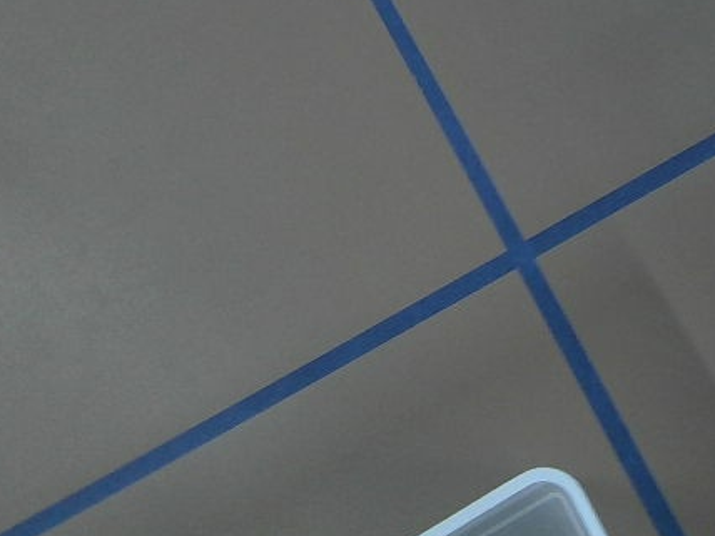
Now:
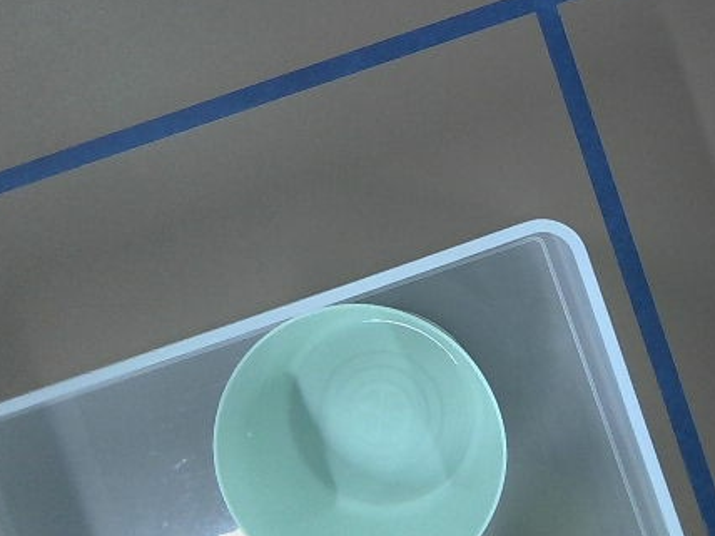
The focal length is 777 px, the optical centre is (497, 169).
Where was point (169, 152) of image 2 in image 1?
[191, 468]
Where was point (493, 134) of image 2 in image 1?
[497, 393]
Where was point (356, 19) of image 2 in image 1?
[354, 306]
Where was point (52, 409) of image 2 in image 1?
out of view
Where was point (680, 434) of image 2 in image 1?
out of view
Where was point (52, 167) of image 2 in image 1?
[82, 503]
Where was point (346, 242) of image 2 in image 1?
[369, 533]
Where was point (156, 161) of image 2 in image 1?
[179, 479]
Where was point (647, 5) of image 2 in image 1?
[617, 244]
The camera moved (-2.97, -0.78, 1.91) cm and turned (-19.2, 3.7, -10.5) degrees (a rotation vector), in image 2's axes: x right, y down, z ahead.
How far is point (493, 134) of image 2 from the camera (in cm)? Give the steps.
Match in image 1: (497, 393)
Lens distortion: small
Corrected for the turn = (497, 393) rotated by (19.2, -3.7, 10.5) degrees = (431, 120)
Shift in x = 431 − 493 = -62 px
Pixels from centre = 431 − 497 = -66 px
Depth = (focal length × move right − pixels from centre × move ahead) / shift = (777 × (-2.97) − (-66) × 1.91) / (-62) = (-2307.69 − (-126.06)) / (-62) = -2181.63 / (-62) = 35.2 cm
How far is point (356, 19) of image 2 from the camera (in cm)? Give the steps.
Match in image 1: (354, 306)
Lens distortion: small
Corrected for the turn = (354, 306) rotated by (19.2, -3.7, 10.5) degrees = (302, 11)
Shift in x = 302 − 356 = -54 px
Pixels from centre = 302 − 497 = -195 px
Depth = (focal length × move right − pixels from centre × move ahead) / shift = (777 × (-2.97) − (-195) × 1.91) / (-54) = (-2307.69 − (-372.45)) / (-54) = -1935.24 / (-54) = 35.8 cm
